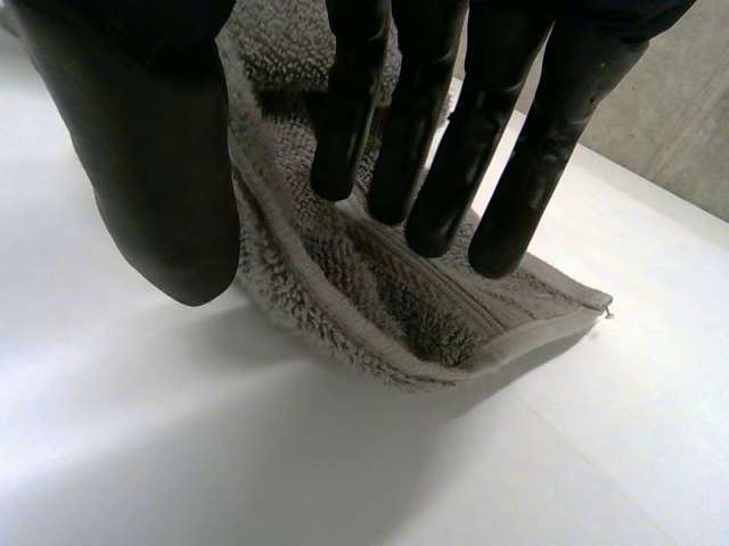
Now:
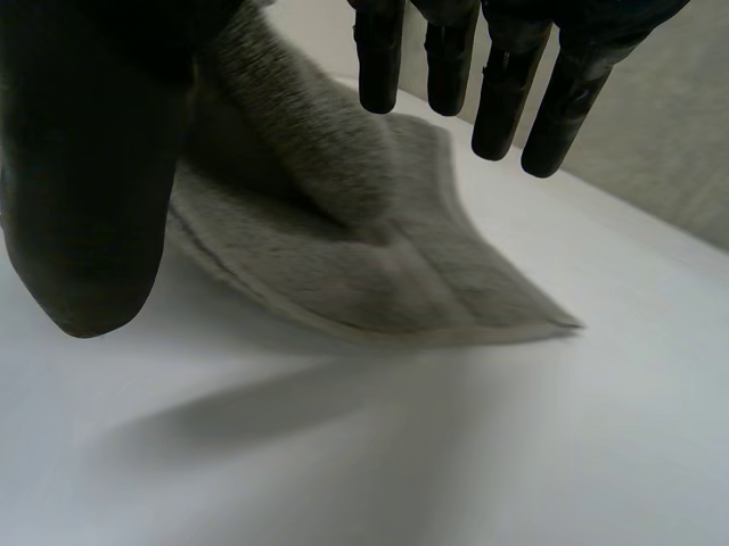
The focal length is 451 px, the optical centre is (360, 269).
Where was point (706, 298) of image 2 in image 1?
[674, 240]
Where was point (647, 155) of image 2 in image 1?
[624, 108]
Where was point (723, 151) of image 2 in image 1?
[695, 105]
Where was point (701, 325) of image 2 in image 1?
[669, 262]
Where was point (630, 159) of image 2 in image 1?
[608, 113]
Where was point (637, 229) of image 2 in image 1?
[612, 178]
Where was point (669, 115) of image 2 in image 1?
[647, 69]
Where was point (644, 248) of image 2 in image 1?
[619, 195]
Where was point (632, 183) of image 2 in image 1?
[609, 137]
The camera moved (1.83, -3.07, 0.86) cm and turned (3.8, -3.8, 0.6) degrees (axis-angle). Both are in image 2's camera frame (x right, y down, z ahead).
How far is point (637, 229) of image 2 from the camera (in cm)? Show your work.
Match in image 1: (612, 178)
Lens distortion: small
Without the rotation = (612, 178) rotated by (-3.8, 3.8, -0.6) degrees = (649, 203)
Parallax in y = 203 - 229 = -26 px
Pixels from centre = 203 - 269 = -66 px
Depth = (focal length × move down - pixels from centre × move ahead) / parallax = (451 × (-3.07) - (-66) × 0.86) / (-26) = (-1384.57 - (-56.76)) / (-26) = -1327.81 / (-26) = 51.1 cm
